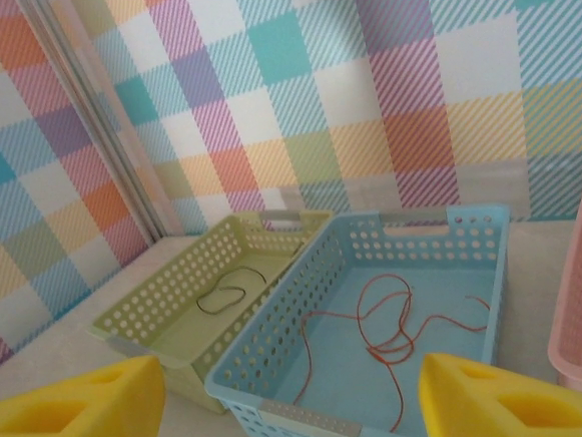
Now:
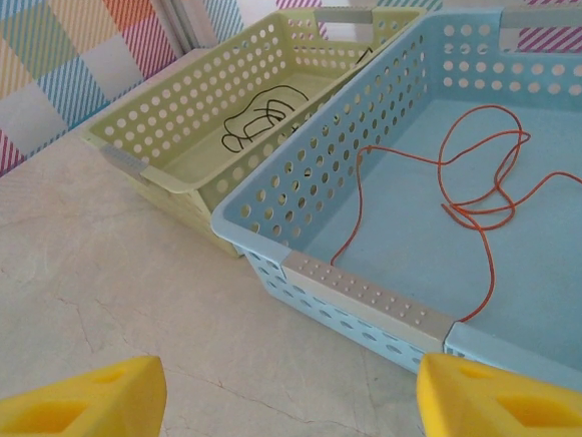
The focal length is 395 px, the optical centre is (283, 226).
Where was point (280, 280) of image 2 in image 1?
[258, 424]
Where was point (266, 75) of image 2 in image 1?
[227, 260]
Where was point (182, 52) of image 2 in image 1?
[153, 240]
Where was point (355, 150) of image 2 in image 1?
[299, 317]
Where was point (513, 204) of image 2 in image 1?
[411, 341]
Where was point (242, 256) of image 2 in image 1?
[227, 410]
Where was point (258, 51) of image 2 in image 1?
[220, 243]
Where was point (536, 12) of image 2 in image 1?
[398, 213]
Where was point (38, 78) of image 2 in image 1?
[31, 279]
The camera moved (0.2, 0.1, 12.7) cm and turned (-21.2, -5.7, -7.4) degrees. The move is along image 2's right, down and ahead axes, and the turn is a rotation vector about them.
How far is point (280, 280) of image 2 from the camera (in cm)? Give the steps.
Match in image 1: (258, 424)
Lens distortion: small
With the camera's turn undone = (258, 424) rotated by (21.2, 5.7, 7.4) degrees = (284, 262)
Disparity in y = 262 - 280 = -18 px
Pixels from centre = 262 - 226 = 36 px
Depth = (focal length × move down - pixels from centre × move ahead) / disparity = (395 × 0.1 - 36 × 12.7) / (-18) = (39.5 - 457.2) / (-18) = -417.7 / (-18) = 23.2 cm
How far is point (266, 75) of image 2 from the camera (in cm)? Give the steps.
Match in image 1: (227, 260)
Lens distortion: small
With the camera's turn undone = (227, 260) rotated by (21.2, 5.7, 7.4) degrees = (271, 106)
Disparity in y = 106 - 75 = 31 px
Pixels from centre = 106 - 226 = -120 px
Depth = (focal length × move down - pixels from centre × move ahead) / disparity = (395 × 0.1 - (-120) × 12.7) / 31 = (39.5 - (-1524)) / 31 = 1563.5 / 31 = 50.4 cm
